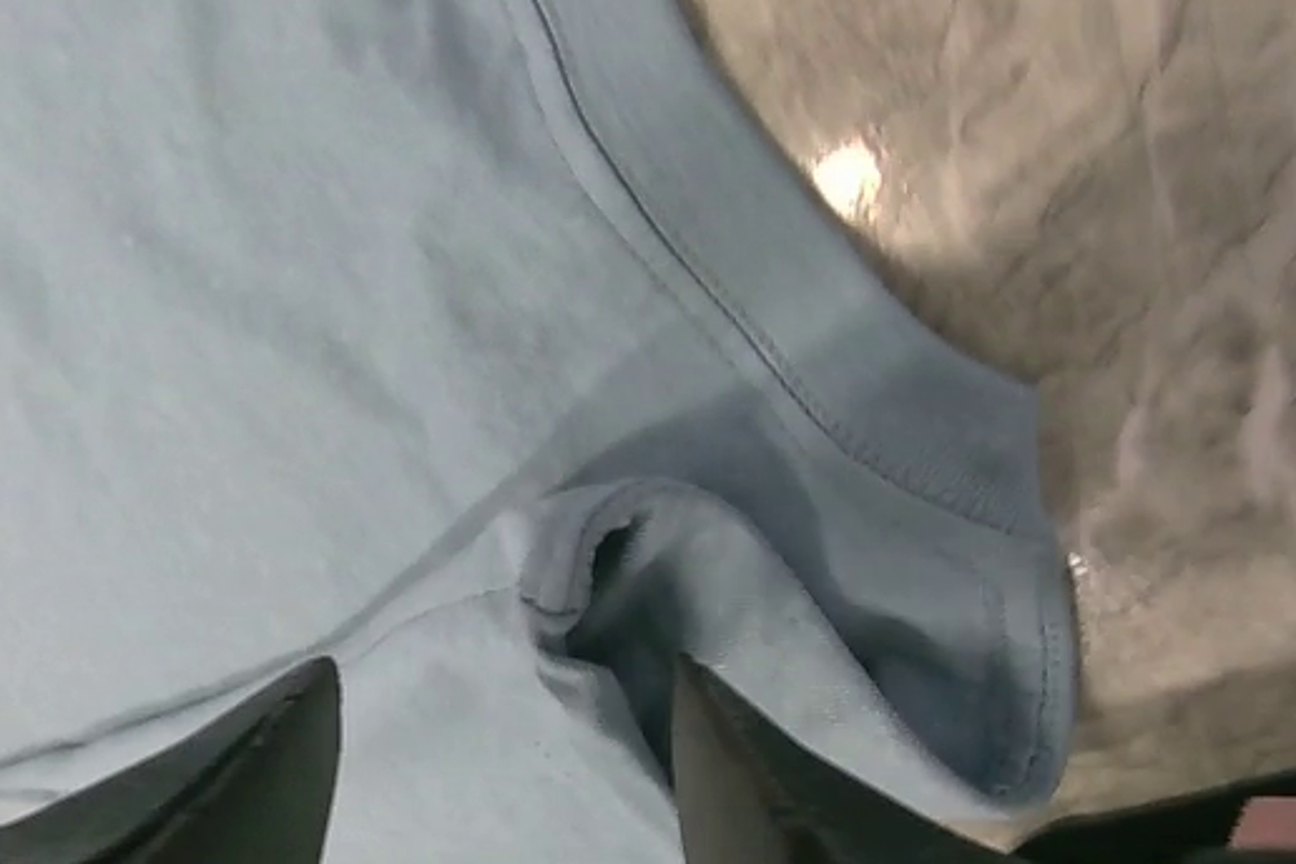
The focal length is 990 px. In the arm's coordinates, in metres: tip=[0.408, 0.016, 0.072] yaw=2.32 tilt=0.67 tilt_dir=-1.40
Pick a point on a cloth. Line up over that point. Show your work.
Cloth: at (202, 325)
Where the gripper would land: (638, 566)
Offset right in the image ≈ -0.127 m
Offset up in the image ≈ 0.022 m
Image right, in the arm's axes = (cos(yaw), sin(yaw)) = (cos(2.32), sin(2.32)) = (-0.681, 0.732)
Image up, in the arm's axes = (-sin(yaw), cos(yaw)) = (-0.732, -0.681)
Move = offset right × image right + offset up × image up = -0.127 × (-0.681, 0.732) + 0.022 × (-0.732, -0.681) = (0.070, -0.108) m
New position = tip + move = (0.408, 0.016) + (0.070, -0.108) = (0.478, -0.092) m
Length of the move = √(0.070² + (-0.108)²) = 0.129 m
Already lined up (within 0.02 m)? 0.129 ≥ 0.02, so no
